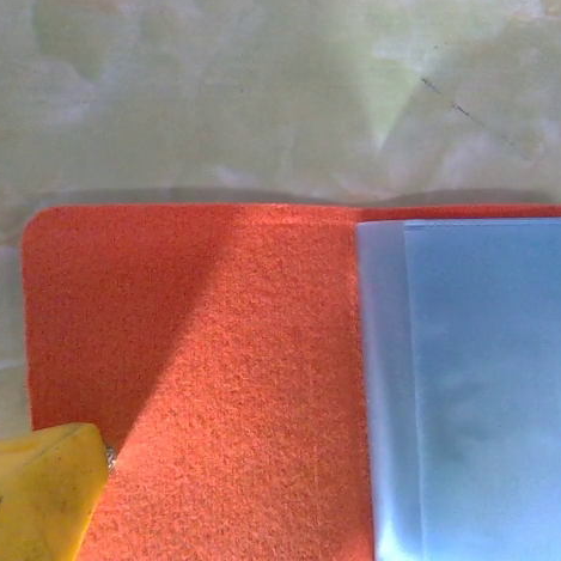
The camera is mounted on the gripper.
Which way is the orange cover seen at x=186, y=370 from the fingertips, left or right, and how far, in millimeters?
33 mm to the left.
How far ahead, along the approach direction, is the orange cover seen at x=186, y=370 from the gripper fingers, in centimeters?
1.0 cm.
